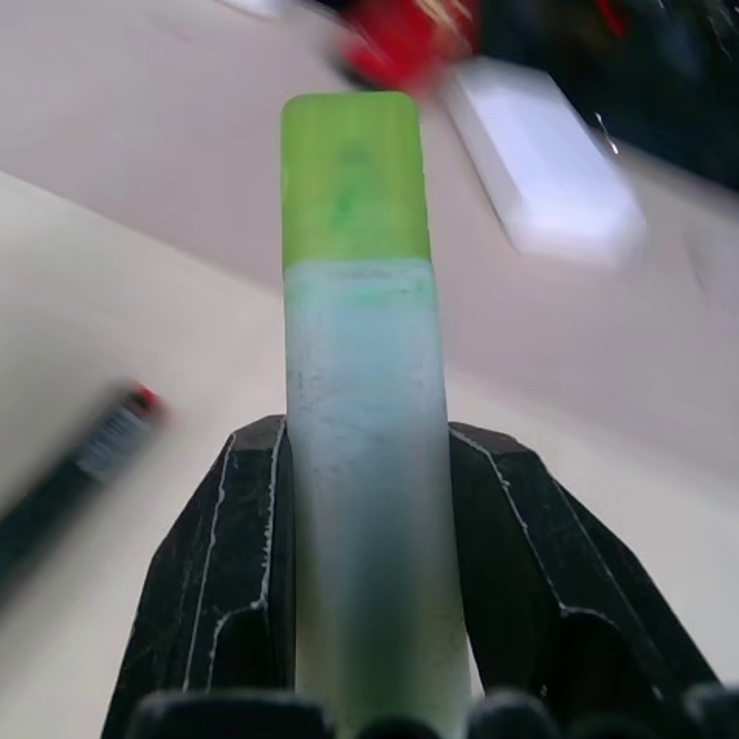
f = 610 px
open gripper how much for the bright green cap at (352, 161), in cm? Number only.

2.3

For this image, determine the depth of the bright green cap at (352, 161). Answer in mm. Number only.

97

